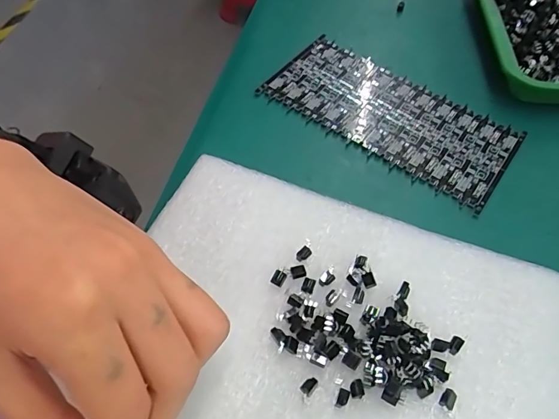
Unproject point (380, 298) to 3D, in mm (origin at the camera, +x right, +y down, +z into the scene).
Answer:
(48, 42, 206)

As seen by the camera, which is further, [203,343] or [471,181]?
[471,181]

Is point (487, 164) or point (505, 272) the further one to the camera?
point (487, 164)

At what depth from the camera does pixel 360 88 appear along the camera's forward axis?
303 millimetres

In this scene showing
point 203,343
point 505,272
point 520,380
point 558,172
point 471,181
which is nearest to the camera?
point 203,343

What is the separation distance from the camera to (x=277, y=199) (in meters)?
0.24

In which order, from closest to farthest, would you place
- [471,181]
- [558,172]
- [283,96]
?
[471,181]
[283,96]
[558,172]

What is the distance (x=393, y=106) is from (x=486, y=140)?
6.4 cm

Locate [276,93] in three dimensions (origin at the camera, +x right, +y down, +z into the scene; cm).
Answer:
(-0.2, -7.9, 29.9)

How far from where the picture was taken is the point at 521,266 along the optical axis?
8.63 inches

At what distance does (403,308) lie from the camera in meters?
0.20

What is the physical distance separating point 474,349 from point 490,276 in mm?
40

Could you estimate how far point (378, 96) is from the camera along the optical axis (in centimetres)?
30.0

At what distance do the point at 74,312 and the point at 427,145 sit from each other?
0.735 feet

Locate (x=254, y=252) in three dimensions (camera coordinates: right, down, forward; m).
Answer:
(-0.013, 0.022, 0.225)

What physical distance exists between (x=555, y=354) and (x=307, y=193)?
14.3cm

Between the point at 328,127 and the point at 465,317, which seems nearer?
the point at 465,317

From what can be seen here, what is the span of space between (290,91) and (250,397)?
197 mm

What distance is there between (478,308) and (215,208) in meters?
0.14

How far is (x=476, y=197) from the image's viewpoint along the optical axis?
253 mm

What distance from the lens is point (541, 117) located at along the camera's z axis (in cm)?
31.4

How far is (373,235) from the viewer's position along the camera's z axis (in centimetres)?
23.1

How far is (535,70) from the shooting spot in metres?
0.31
